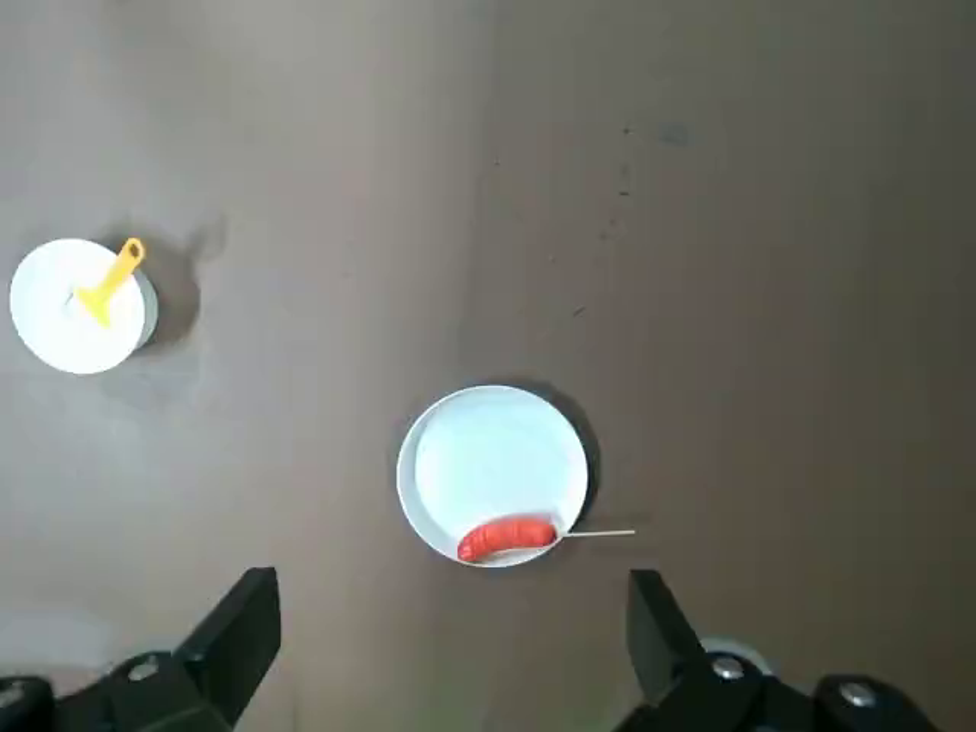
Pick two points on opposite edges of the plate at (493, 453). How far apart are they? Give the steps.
Actual size ≈ 18.3 cm
Opposite edges: (397, 476), (586, 476)
Size in pixels = 586 - 397 = 189 px
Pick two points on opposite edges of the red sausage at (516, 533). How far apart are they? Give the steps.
Actual size ≈ 9.5 cm
Opposite edges: (457, 546), (553, 526)
Size in pixels = √((553 - 457)² + (546 - 526)²) = 98 px
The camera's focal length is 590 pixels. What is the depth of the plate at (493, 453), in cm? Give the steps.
Depth = focal length · actual size / size in pixels = 590 · 18.3 / 189 = 57.1 cm
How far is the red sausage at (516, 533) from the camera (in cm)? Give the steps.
Depth = focal length · actual size / size in pixels = 590 · 9.5 / 98 = 57.2 cm
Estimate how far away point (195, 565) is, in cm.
60.3
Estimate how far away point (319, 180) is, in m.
0.546
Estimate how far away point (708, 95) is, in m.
0.533
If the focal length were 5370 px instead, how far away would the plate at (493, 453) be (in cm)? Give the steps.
Depth = focal length · actual size / size in pixels = 5370 · 18.3 / 189 = 520.0 cm
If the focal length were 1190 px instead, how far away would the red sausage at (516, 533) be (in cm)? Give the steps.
Depth = focal length · actual size / size in pixels = 1190 · 9.5 / 98 = 115.4 cm
